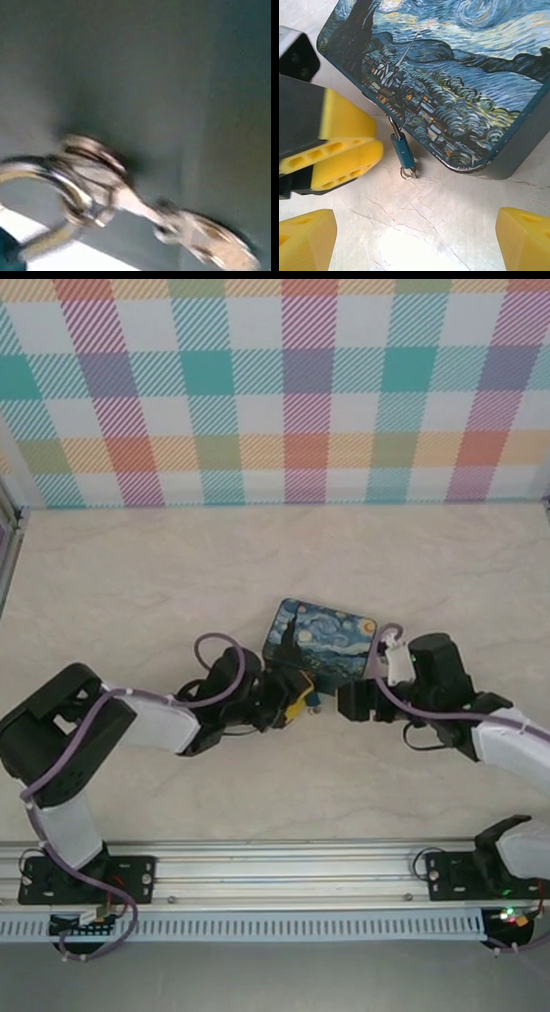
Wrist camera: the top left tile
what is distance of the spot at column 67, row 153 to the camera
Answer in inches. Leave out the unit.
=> 3.2
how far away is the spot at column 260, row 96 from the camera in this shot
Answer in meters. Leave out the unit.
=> 0.051
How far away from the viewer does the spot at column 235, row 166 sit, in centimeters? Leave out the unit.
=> 6.3
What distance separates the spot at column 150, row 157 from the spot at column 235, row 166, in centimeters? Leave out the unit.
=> 1.2
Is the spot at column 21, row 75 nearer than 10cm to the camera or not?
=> Yes.
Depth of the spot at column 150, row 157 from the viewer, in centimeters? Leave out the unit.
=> 7.1
